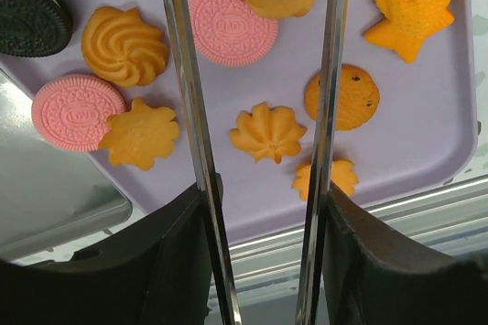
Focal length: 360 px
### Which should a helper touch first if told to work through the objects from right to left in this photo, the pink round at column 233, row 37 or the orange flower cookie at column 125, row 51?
the pink round

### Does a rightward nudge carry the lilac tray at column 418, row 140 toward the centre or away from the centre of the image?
away from the centre

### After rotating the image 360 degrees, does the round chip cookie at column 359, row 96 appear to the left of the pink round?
no

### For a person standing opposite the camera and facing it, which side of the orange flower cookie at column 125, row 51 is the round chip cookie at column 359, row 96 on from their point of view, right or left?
left

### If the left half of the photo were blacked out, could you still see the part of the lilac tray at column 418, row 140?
yes

